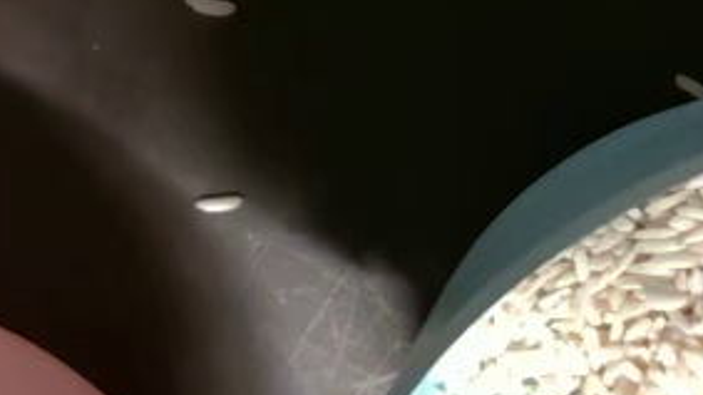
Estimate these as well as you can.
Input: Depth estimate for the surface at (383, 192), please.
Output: about 11.7cm
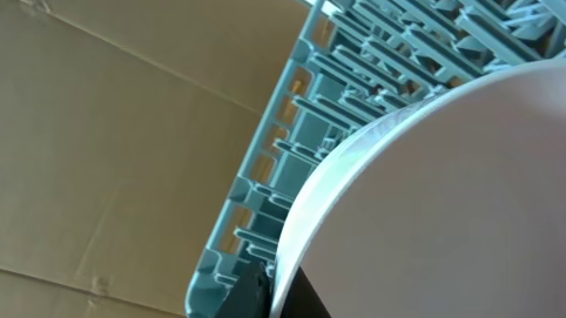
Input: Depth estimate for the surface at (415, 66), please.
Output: about 36.0cm
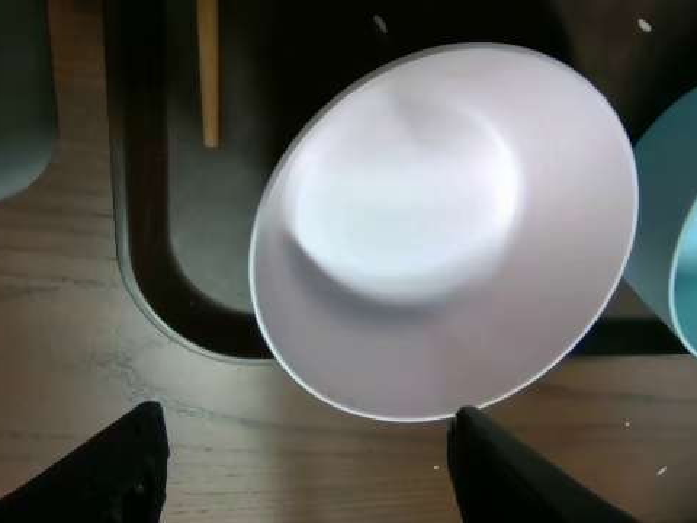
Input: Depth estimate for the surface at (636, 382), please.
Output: about 26.2cm
